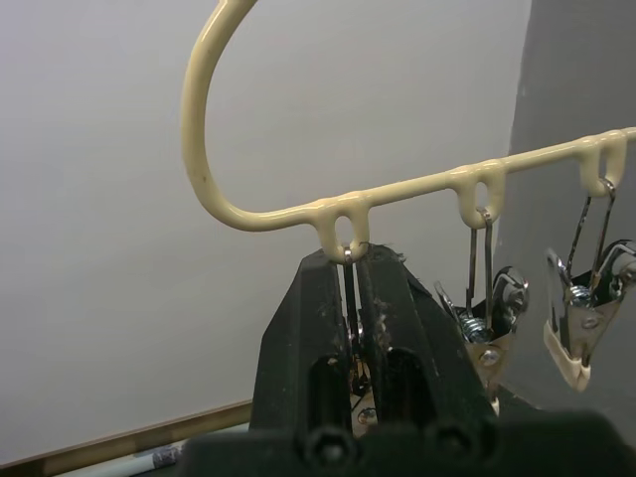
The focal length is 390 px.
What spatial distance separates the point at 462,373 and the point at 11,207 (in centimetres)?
80.2

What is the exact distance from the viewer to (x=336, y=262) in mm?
89

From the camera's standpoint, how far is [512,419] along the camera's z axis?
0.049m

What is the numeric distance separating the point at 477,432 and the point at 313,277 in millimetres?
42

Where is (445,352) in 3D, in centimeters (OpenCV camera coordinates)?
(2.1, 1.9, 6.5)

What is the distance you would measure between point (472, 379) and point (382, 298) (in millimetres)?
20

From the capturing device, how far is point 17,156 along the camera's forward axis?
2.067 feet

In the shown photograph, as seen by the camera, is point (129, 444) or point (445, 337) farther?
point (129, 444)

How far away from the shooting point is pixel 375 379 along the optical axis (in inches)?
2.68

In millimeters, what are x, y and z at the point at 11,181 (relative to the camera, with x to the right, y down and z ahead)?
(-511, -91, 637)

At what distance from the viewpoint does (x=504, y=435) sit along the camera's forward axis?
47 millimetres

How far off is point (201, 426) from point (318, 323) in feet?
3.319

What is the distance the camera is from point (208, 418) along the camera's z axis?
3.079 feet

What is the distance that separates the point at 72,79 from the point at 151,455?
783mm

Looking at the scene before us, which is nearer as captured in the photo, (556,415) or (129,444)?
(556,415)

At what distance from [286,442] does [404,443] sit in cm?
1.5

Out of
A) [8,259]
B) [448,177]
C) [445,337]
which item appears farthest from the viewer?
[8,259]

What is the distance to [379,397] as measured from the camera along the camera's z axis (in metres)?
0.067

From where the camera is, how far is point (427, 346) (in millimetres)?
65

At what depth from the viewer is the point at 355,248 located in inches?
3.55

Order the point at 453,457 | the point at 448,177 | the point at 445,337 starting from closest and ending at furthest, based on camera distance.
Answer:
the point at 453,457, the point at 445,337, the point at 448,177

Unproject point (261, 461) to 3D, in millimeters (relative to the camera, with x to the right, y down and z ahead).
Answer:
(-7, 26, 45)

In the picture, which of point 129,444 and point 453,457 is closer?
point 453,457
